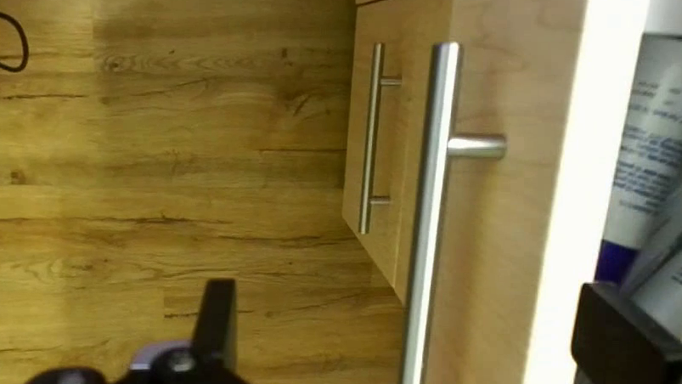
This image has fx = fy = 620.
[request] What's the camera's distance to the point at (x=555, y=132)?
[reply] approx. 22.6 cm
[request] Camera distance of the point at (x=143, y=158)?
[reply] approx. 96.9 cm
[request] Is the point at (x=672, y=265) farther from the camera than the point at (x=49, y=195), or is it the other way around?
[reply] the point at (x=49, y=195)
